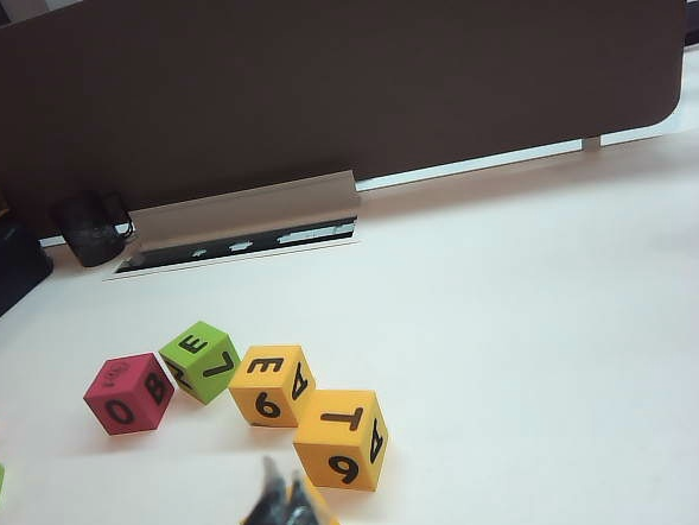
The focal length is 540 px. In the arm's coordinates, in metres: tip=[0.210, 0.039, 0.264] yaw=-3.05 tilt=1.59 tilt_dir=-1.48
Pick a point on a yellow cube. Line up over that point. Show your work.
Yellow cube: pixel (342, 436)
Where the gripper would land: below the picture
Offset right in the picture ≈ -0.045 m
Offset up in the picture ≈ 0.205 m
Picture right, in the arm's axes = (cos(yaw), sin(yaw)) = (cos(-3.05), sin(-3.05)) = (-0.996, -0.091)
Picture up, in the arm's axes = (-sin(yaw), cos(yaw)) = (0.091, -0.996)
Move = offset right * picture right + offset up * picture up = -0.045 * (-0.996, -0.091) + 0.205 * (0.091, -0.996) = (0.063, -0.200) m
New position = tip + move = (0.210, 0.039) + (0.063, -0.200) = (0.273, -0.161) m
Distance to move = sqrt(0.063^2 + (-0.200)^2) = 0.210 m
Lined up to begin with (within 0.02 m)? 0.210 >= 0.02, so no
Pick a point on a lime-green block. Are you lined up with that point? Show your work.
Lime-green block: pixel (202, 359)
Where the gripper would land: below the picture
Offset right in the picture ≈ -0.181 m
Offset up in the picture ≈ 0.329 m
Picture right, in the arm's axes = (cos(yaw), sin(yaw)) = (cos(-3.05), sin(-3.05)) = (-0.996, -0.091)
Picture up, in the arm's axes = (-sin(yaw), cos(yaw)) = (0.091, -0.996)
Move = offset right * picture right + offset up * picture up = -0.181 * (-0.996, -0.091) + 0.329 * (0.091, -0.996) = (0.210, -0.311) m
New position = tip + move = (0.210, 0.039) + (0.210, -0.311) = (0.420, -0.272) m
Distance to move = sqrt(0.210^2 + (-0.311)^2) = 0.375 m
Lined up (within 0.02 m)? 0.375 >= 0.02, so no
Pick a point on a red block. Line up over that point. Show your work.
Red block: pixel (128, 397)
Where the gripper would land: below the picture
Offset right in the picture ≈ -0.244 m
Offset up in the picture ≈ 0.298 m
Picture right, in the arm's axes = (cos(yaw), sin(yaw)) = (cos(-3.05), sin(-3.05)) = (-0.996, -0.091)
Picture up, in the arm's axes = (-sin(yaw), cos(yaw)) = (0.091, -0.996)
Move = offset right * picture right + offset up * picture up = -0.244 * (-0.996, -0.091) + 0.298 * (0.091, -0.996) = (0.270, -0.275) m
New position = tip + move = (0.210, 0.039) + (0.270, -0.275) = (0.480, -0.236) m
Distance to move = sqrt(0.270^2 + (-0.275)^2) = 0.385 m
Lined up to begin with (within 0.02 m)? 0.385 >= 0.02, so no
